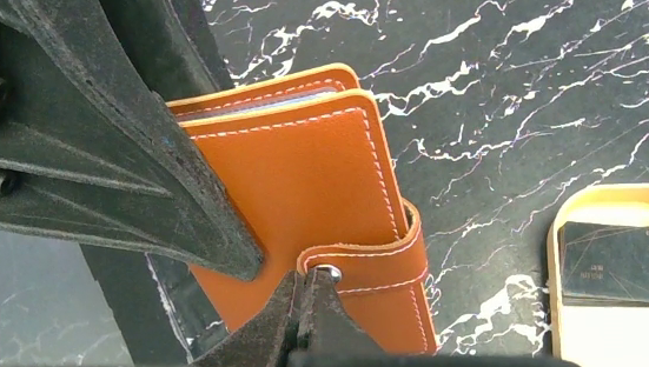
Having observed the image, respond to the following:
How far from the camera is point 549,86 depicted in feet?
1.447

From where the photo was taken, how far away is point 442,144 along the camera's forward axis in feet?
1.477

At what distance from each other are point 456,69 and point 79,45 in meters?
0.409

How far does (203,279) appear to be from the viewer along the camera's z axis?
0.166 metres

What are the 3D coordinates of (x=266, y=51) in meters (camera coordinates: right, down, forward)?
(-0.058, -0.133, 0.528)

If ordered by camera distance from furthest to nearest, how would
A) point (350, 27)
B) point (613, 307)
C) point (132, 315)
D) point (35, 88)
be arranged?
1. point (350, 27)
2. point (132, 315)
3. point (613, 307)
4. point (35, 88)

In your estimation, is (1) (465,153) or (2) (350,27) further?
(2) (350,27)

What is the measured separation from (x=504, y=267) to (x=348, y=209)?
312 millimetres

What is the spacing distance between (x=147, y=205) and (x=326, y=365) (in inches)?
4.59

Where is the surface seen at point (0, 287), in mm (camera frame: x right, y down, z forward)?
(-339, 109, 529)

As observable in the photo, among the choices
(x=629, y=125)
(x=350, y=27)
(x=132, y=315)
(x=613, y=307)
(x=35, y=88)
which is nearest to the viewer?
(x=35, y=88)

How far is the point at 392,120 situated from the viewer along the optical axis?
46.9cm

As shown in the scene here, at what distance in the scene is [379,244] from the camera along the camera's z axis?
13.8cm

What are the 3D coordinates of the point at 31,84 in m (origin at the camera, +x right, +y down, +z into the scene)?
(-0.068, -0.023, 0.121)

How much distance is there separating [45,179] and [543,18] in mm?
445

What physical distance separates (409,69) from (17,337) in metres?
0.469

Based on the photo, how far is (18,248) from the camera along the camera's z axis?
0.537 metres

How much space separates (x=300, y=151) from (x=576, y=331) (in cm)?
33.9

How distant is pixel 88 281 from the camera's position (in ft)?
1.647

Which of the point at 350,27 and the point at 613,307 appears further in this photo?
the point at 350,27

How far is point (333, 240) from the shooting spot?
14.0 cm

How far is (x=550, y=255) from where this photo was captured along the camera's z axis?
0.383 meters

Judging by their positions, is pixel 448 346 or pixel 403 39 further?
pixel 403 39
